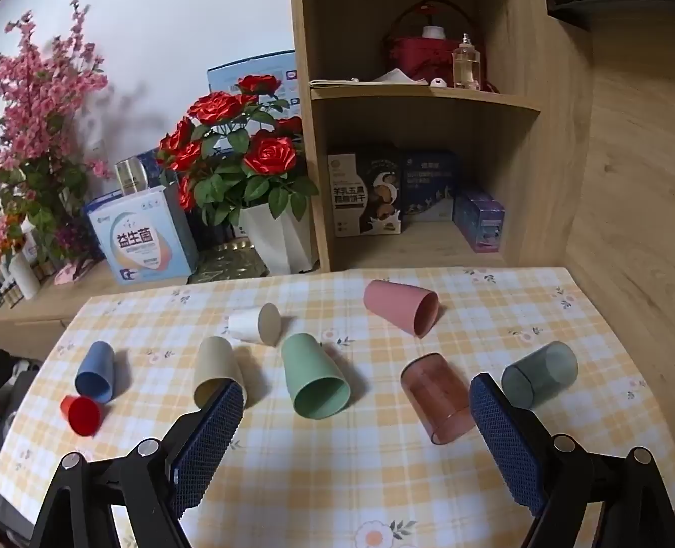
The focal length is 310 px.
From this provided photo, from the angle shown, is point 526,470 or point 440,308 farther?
point 440,308

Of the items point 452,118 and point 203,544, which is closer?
point 203,544

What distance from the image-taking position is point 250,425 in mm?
354

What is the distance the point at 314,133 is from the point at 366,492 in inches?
20.14

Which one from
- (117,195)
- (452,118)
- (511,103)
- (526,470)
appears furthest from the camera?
(117,195)

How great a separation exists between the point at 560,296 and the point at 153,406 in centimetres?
75.4

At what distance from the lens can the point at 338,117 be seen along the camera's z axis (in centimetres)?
77.6

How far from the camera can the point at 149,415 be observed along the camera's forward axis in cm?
36.6

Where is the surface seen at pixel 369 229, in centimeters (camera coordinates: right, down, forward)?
(8.1, -11.5, 80.1)

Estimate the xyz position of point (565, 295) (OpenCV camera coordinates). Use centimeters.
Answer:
(46.0, 3.4, 50.5)

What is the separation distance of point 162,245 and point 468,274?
0.72 m

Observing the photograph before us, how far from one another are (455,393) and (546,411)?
0.525 ft

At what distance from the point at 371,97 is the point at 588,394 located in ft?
2.69

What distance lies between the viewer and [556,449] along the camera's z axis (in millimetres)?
59

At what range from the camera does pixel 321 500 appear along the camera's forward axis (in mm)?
266

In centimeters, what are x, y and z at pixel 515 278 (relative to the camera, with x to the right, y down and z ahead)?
(36.6, 0.2, 56.6)

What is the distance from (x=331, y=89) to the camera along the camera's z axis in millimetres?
430

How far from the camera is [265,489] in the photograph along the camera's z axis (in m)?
0.28

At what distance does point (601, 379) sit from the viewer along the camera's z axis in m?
0.33

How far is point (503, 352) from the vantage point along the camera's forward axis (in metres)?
0.41

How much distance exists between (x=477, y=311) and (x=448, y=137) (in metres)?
0.54

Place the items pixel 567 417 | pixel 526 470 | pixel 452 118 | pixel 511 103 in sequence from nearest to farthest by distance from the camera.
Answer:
pixel 526 470, pixel 567 417, pixel 511 103, pixel 452 118

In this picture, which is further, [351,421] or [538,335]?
[538,335]
